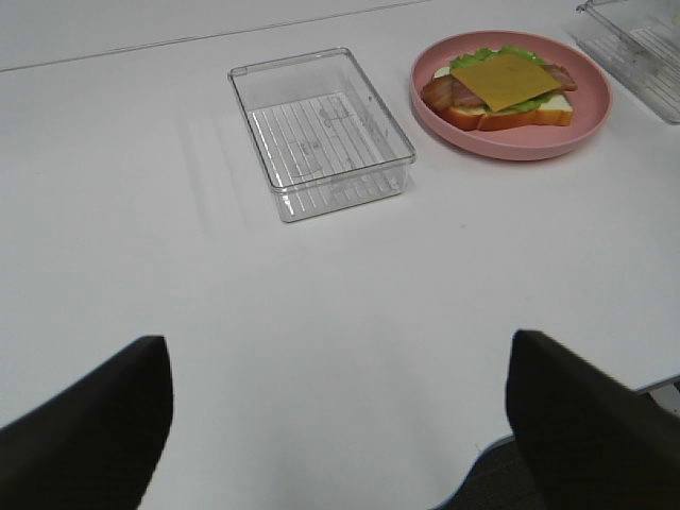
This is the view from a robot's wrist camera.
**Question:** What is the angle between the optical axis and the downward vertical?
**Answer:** Approx. 38°.

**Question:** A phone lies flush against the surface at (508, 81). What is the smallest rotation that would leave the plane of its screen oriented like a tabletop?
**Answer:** Approx. 3°.

